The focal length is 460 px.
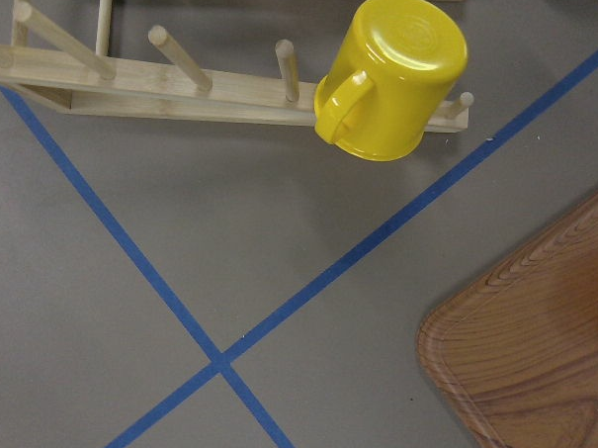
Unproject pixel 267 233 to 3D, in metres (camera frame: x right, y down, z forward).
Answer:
(-0.024, 0.007, 0.347)

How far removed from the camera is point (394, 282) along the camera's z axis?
34.3 cm

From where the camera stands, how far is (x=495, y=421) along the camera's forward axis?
1.070ft

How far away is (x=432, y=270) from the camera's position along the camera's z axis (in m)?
0.34

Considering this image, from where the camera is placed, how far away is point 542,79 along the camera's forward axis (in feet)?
1.13

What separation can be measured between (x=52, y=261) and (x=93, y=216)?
4.7 centimetres

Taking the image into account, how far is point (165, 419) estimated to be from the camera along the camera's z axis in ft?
1.13

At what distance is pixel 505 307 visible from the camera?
0.33m

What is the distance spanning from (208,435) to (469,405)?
0.627 ft

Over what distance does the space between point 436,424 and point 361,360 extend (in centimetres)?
7.1

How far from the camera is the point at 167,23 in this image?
35.1 cm

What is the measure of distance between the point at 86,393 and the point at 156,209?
15.1 cm

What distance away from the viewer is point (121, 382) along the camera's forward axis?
1.144 feet

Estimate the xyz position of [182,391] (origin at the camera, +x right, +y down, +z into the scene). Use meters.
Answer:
(-0.087, 0.125, 0.344)

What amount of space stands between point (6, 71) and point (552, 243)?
1.202 ft

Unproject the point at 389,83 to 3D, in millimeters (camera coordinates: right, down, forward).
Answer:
(47, -72, 235)

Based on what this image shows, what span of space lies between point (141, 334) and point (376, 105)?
24.1 cm

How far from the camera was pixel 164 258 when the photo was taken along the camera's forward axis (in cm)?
34.8
